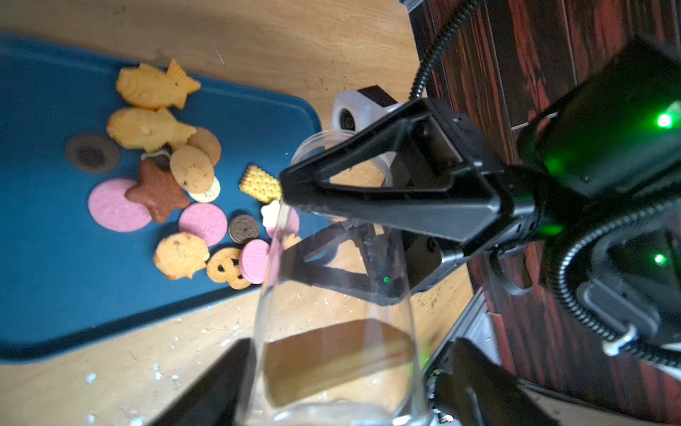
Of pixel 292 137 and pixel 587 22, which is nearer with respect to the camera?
pixel 292 137

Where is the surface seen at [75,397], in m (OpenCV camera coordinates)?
(-0.211, 0.131, 0.183)

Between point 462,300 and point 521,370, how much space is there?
0.283 m

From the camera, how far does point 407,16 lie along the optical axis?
1.900 ft

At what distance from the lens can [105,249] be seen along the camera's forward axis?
19.9 cm

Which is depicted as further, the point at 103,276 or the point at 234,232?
the point at 234,232

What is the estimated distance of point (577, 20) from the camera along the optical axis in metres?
0.420

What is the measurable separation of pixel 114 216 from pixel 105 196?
0.054 feet

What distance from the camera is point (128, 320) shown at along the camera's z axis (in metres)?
0.204

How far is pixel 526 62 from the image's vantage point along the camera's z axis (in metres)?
0.481

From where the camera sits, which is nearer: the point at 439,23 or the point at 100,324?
the point at 100,324

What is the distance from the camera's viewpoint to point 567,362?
583mm

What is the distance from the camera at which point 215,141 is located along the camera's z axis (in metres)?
0.257

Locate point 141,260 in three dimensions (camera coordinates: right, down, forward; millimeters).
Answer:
(-187, 38, 214)

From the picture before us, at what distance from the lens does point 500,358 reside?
69.6 centimetres

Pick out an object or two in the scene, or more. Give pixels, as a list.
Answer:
- jar [331,332]

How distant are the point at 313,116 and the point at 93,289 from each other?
0.293 meters

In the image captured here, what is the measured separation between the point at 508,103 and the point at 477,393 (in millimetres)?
616
